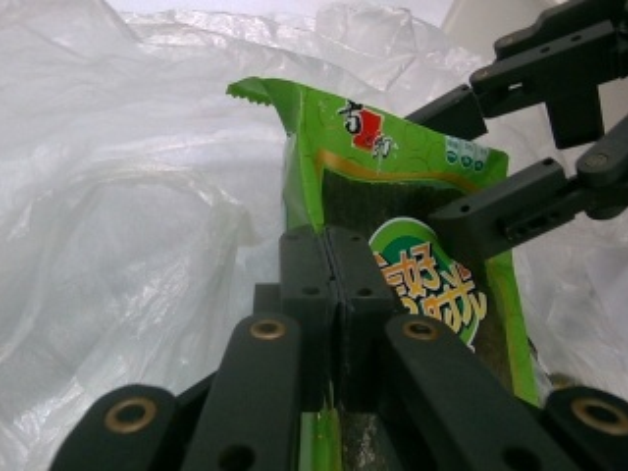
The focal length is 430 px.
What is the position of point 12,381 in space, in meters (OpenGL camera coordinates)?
(-0.096, -0.047, -0.127)

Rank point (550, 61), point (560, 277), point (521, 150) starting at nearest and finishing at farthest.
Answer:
point (550, 61) → point (560, 277) → point (521, 150)

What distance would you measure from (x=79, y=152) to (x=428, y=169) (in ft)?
0.48

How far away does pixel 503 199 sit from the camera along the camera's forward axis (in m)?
0.12

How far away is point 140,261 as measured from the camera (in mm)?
164

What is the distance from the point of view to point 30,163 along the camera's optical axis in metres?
0.17

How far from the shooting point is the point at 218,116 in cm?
22.0

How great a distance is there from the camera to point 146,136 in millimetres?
196

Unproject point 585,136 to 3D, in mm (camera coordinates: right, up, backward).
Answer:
(116, 43, -192)

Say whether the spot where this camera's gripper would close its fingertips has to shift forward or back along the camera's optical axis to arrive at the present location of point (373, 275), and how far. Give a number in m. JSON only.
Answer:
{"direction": "back", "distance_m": 0.033}

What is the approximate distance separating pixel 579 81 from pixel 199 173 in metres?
0.16

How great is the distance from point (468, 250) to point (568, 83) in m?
0.10

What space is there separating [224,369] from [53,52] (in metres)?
0.22

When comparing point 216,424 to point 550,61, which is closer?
point 216,424

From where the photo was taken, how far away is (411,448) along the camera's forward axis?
0.217 ft

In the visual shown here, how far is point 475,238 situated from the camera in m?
0.13

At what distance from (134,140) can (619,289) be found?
0.912 ft

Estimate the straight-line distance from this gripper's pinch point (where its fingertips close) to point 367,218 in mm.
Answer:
20

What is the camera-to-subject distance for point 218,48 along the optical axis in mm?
250

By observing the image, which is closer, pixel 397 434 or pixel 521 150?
pixel 397 434

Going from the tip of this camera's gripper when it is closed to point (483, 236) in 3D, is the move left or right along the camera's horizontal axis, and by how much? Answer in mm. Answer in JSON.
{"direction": "right", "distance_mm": 49}

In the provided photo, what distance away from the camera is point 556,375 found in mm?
207

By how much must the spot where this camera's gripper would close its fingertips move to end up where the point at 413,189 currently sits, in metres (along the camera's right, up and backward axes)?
(0.030, 0.022, -0.020)

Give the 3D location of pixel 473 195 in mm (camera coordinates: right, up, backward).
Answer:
(49, 13, -137)

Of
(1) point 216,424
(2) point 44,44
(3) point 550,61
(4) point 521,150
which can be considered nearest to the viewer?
(1) point 216,424

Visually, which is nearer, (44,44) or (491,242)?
(491,242)

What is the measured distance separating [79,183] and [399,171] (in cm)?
13.0
